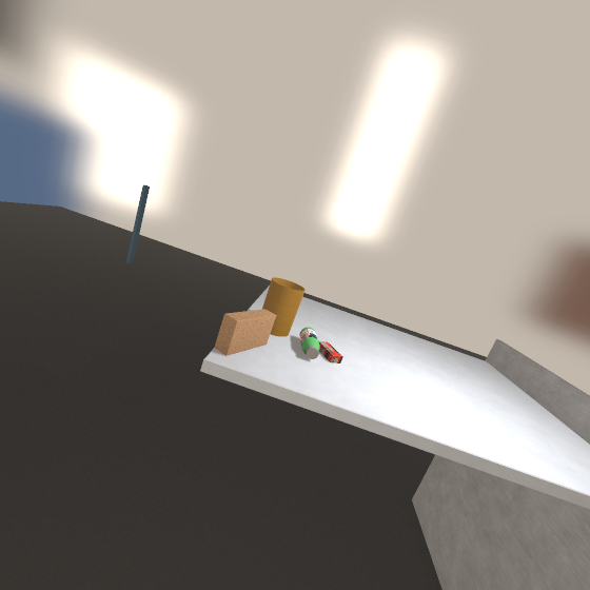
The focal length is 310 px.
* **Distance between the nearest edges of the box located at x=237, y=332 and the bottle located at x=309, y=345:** 8.8 cm
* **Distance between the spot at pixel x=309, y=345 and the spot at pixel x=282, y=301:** 13.5 cm
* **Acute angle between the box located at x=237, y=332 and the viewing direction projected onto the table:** 28 deg
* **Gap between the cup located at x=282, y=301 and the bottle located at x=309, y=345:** 2.9 cm
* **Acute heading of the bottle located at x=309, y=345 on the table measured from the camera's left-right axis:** 87 deg
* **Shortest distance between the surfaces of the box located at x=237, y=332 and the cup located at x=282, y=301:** 6.1 cm
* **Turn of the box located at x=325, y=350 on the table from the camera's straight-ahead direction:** 30 deg
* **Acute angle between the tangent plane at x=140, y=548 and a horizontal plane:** 0 deg
